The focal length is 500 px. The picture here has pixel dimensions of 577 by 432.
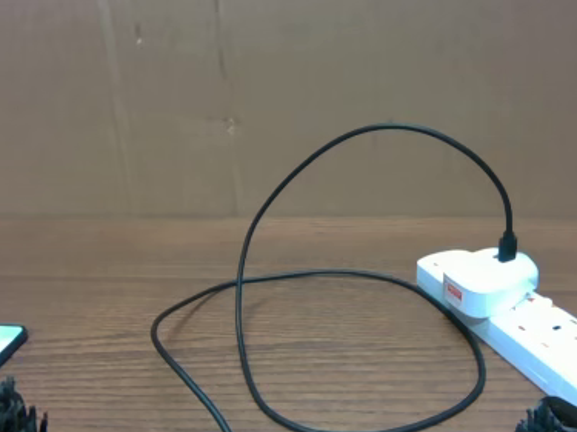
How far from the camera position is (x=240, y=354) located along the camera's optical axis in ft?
1.27

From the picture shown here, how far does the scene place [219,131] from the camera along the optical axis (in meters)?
0.62

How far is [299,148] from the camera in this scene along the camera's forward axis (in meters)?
0.62

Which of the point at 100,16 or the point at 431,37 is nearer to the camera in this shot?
the point at 431,37

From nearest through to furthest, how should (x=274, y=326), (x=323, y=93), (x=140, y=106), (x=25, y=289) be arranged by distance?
(x=274, y=326), (x=25, y=289), (x=323, y=93), (x=140, y=106)

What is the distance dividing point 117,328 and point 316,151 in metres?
0.31

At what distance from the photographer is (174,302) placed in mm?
474

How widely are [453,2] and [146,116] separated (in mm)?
377

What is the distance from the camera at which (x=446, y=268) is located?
39.7 centimetres

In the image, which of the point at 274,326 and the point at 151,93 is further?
the point at 151,93

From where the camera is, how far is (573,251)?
0.52 meters

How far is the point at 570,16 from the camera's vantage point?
0.52m

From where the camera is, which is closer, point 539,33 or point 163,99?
point 539,33

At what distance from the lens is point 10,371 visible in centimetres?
39.3

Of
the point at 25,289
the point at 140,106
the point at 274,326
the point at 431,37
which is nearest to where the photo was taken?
the point at 274,326

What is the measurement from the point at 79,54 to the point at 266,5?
239 mm

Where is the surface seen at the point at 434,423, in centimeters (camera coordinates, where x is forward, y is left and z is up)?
(31.7, -9.5, -13.5)

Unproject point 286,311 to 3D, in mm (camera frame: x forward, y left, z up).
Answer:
(447, 1, -86)

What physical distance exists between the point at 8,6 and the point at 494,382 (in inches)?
25.95

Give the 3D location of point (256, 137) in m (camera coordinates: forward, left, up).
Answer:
(0.619, 0.040, 0.096)

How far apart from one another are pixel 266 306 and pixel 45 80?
0.42 meters

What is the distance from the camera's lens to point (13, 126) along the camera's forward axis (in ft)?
2.17

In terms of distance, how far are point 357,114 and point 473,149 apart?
0.462 feet
